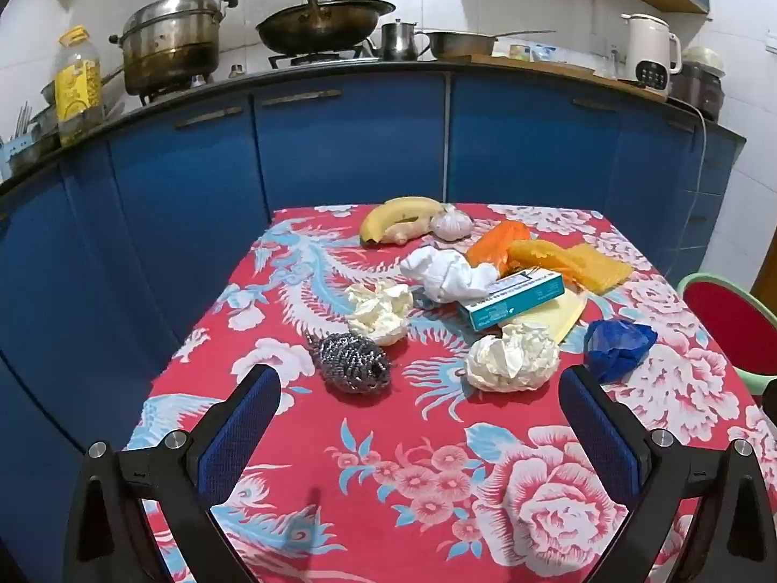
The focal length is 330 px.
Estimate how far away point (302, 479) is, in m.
0.170
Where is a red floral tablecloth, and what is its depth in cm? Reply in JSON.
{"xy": [430, 484], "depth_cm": 17.3}
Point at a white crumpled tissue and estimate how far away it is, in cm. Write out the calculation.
Pixel: (446, 272)
Opposite edges: (436, 303), (456, 251)
Size in the image = sqrt((456 - 436)^2 + (303 - 251)^2) = 56 px
Actual size: about 4.8 cm
Depth = focal length * actual size / size in the image = 330 * 4.8 / 56 = 28.3 cm
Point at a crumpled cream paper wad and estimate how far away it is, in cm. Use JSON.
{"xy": [511, 358], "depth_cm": 20.9}
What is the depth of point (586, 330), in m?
0.289
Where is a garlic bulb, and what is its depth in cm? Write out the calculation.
Pixel: (453, 224)
Opposite edges: (439, 238), (464, 213)
Size in the image = sqrt((464 - 439)^2 + (238 - 213)^2) = 35 px
Actual size: about 4.6 cm
Depth = focal length * actual size / size in the image = 330 * 4.6 / 35 = 43.4 cm
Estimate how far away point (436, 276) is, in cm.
28.4
